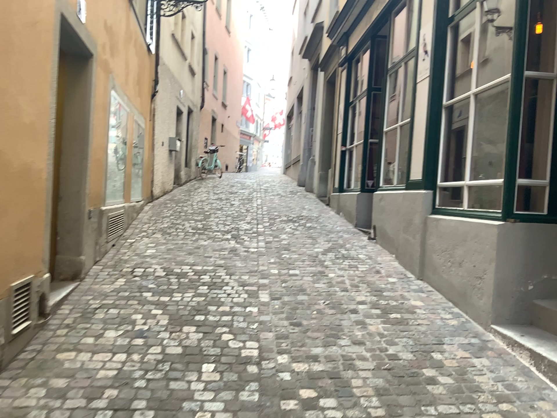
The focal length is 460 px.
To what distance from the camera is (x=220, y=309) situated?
11.6 feet

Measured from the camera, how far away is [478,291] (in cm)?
335

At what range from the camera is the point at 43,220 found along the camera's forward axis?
291 centimetres

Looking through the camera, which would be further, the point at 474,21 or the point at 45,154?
the point at 474,21

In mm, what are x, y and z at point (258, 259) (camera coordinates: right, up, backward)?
(-162, -534, -4973)

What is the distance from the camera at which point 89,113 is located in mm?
4062

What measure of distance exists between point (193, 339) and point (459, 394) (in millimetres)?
1580

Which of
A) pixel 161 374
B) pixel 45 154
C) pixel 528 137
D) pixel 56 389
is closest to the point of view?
pixel 56 389

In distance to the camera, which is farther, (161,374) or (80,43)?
(80,43)

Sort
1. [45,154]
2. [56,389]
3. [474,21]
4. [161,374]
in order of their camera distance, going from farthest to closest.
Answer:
1. [474,21]
2. [45,154]
3. [161,374]
4. [56,389]

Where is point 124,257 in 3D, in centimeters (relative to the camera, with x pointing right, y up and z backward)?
(-160, -51, -496)

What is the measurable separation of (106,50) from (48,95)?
197 centimetres

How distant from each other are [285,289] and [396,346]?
1.27 metres

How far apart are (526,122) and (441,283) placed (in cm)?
147

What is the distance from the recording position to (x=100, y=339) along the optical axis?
2.90 metres

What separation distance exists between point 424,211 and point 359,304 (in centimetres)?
127

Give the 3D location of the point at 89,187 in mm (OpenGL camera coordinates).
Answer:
(-1635, 194, -4109)

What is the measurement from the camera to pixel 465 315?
11.4 feet

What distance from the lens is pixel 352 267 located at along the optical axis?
4734 millimetres

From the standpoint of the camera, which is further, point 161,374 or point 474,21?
point 474,21

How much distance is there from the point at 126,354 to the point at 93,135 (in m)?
2.20

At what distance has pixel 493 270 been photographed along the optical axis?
10.5ft

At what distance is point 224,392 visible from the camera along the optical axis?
236 cm
